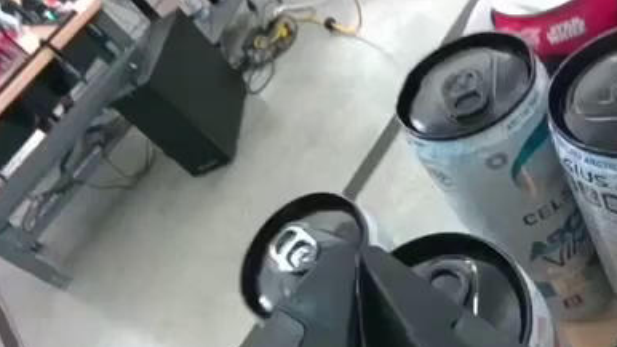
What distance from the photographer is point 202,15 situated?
3.223 metres

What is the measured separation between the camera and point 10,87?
7.318 ft

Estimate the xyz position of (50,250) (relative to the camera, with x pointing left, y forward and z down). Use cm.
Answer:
(145.5, 290.4, 43.3)

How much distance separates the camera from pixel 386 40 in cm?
230.4

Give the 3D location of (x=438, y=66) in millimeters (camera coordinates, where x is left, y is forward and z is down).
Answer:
(-51, 205, -42)

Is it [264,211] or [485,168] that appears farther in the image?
[264,211]

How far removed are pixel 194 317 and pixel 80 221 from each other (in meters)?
1.334

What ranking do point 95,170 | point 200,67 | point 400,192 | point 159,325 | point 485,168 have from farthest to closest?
point 95,170
point 200,67
point 159,325
point 400,192
point 485,168

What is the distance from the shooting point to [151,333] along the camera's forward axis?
2.001 m

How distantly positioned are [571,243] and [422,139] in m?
0.089

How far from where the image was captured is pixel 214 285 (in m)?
1.969

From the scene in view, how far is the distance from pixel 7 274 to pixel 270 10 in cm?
222.1

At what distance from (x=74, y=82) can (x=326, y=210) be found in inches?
110.06

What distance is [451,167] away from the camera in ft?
0.612

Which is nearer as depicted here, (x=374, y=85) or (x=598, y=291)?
(x=598, y=291)

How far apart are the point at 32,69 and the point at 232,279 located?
130.5cm

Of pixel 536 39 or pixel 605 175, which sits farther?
pixel 536 39

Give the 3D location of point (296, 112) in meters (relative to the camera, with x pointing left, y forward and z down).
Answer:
(0.054, 2.360, -0.276)

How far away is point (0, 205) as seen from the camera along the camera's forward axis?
7.738ft

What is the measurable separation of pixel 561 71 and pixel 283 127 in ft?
7.235

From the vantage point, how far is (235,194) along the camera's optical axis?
224.5 cm

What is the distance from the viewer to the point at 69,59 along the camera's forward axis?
2.508m

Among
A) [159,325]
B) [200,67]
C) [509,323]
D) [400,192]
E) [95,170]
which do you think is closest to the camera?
[509,323]
